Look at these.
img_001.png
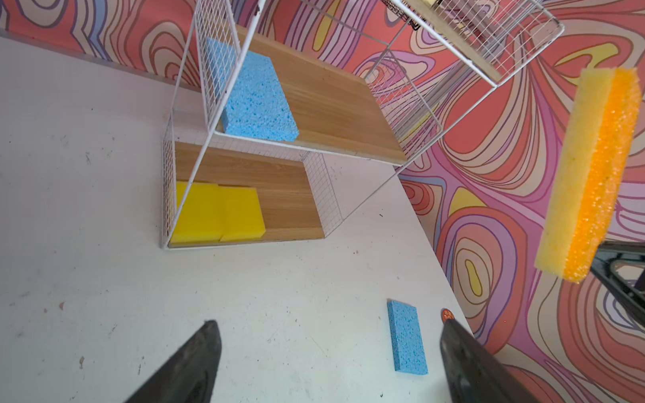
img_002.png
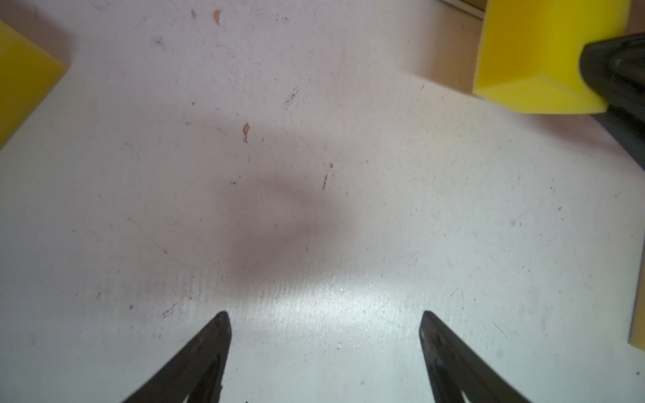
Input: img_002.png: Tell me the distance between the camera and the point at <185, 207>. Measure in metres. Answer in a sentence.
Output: I'd say 0.130 meters.
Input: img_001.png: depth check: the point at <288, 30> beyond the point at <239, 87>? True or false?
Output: True
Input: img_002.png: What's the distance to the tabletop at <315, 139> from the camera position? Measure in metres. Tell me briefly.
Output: Around 0.147 meters.
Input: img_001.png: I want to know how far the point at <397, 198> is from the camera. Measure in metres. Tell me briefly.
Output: 0.844 meters or so.
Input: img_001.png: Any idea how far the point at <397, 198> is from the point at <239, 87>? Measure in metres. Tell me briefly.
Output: Estimated: 0.668 meters.
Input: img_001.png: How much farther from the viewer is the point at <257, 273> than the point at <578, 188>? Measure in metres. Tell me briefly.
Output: Roughly 0.323 meters.
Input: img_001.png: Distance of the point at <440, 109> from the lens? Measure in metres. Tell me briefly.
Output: 0.879 meters or so.
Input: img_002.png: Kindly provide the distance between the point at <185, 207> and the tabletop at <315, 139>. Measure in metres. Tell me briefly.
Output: roughly 0.085 meters
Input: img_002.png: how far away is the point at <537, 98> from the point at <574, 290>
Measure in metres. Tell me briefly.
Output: Roughly 0.191 meters.
